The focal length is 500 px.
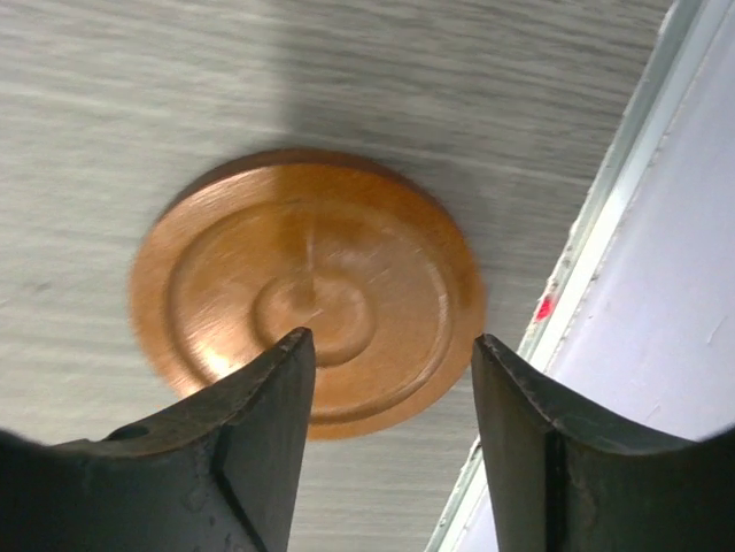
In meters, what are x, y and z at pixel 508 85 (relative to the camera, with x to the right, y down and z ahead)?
(0.038, -0.051, 0.131)

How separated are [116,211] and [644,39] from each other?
6.03 inches

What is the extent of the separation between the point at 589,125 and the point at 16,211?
16.6cm

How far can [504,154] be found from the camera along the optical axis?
0.464 feet

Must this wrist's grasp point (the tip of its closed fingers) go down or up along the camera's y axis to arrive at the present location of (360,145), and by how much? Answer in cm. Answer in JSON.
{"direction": "up", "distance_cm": 5.6}

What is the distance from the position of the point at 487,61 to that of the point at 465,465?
0.172 metres

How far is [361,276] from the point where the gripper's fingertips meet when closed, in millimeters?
22

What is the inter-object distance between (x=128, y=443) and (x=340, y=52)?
0.101 meters

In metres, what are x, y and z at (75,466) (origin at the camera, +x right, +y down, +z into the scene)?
(-0.026, 0.017, 0.045)

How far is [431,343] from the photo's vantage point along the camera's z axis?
0.169 meters

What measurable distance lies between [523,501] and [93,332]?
5.94 inches

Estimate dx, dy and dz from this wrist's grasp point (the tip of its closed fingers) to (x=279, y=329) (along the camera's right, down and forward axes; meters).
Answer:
(-0.036, -0.002, 0.017)

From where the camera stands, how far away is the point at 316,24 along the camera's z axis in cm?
12.2

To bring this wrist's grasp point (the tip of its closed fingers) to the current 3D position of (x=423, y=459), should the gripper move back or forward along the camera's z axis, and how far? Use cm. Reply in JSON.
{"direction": "forward", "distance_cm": 7.0}

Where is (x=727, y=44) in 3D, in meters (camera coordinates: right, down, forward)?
(0.097, -0.062, 0.127)

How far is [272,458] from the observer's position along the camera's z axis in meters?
0.106

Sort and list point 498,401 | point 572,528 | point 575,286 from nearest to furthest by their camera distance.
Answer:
1. point 572,528
2. point 498,401
3. point 575,286

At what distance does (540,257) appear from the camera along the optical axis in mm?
161

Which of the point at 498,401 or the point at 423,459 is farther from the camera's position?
the point at 423,459

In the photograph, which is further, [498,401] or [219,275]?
[219,275]

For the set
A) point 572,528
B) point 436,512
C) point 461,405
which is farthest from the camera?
point 436,512

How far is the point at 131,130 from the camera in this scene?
136 mm

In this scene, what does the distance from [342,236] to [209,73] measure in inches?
2.14

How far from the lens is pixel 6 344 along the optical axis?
0.581ft

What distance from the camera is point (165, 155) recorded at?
14.0 cm

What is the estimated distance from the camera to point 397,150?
140mm

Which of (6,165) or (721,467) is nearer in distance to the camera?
(721,467)
